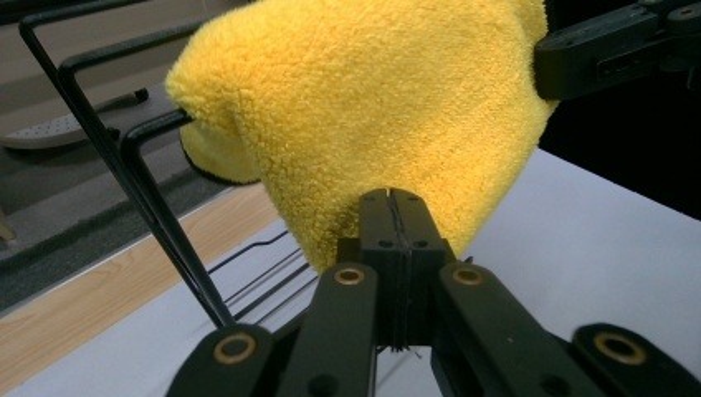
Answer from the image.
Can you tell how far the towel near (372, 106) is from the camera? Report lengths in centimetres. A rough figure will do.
Roughly 11 cm.

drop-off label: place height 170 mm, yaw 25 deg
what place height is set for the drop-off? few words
170 mm

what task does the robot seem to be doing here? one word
Hanging

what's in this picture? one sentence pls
A black gripper is at a fuzzy yellow cloth next to a black wire rack on a white surface, with another black gripper part at the upper right.

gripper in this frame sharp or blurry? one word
Sharp

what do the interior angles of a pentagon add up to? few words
540 degrees

